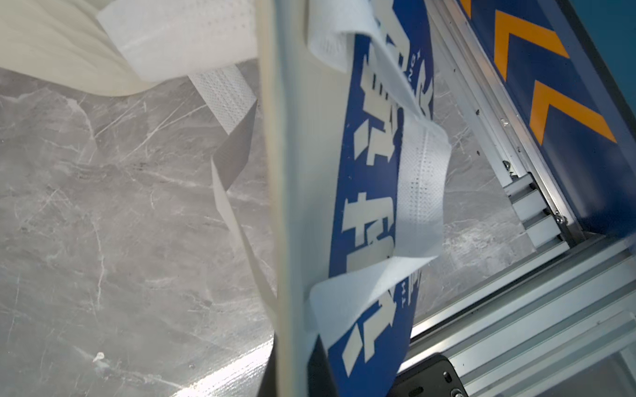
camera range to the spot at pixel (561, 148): 14.3 inches
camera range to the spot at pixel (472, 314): 14.1 inches
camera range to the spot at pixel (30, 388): 13.6 inches
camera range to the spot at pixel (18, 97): 13.0 inches
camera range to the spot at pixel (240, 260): 13.6 inches
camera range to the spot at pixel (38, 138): 13.1 inches
